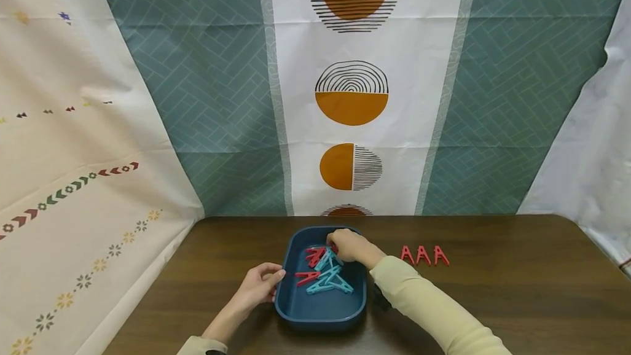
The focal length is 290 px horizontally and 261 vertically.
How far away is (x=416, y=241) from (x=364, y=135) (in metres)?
0.32

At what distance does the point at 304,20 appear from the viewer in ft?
1.65

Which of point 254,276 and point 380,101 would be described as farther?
point 380,101

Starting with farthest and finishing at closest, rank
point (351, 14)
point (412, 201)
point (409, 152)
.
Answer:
point (412, 201)
point (409, 152)
point (351, 14)

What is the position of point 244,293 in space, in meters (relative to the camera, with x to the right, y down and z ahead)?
(-0.116, 0.214, 0.490)

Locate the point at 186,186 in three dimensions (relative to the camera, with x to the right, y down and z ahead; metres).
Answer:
(-0.307, 0.025, 0.723)

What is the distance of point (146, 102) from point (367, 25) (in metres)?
0.45

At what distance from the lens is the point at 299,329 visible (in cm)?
53.2

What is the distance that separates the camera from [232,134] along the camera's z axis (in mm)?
640

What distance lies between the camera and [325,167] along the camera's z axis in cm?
70.0

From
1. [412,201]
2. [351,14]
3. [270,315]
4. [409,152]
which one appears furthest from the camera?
[412,201]

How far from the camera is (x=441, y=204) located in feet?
2.40

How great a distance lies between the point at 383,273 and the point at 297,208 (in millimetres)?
381

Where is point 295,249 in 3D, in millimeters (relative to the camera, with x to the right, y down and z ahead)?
(-45, 182, 661)

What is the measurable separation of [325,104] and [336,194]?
261 millimetres

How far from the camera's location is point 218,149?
2.162 feet

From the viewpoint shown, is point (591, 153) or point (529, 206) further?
point (529, 206)

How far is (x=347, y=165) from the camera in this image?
684 mm

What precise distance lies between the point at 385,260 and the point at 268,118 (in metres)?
0.39

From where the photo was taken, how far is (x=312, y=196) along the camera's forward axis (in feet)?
2.50

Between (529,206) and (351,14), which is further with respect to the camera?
(529,206)

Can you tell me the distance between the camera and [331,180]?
72.1cm

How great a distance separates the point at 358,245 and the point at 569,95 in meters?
0.54
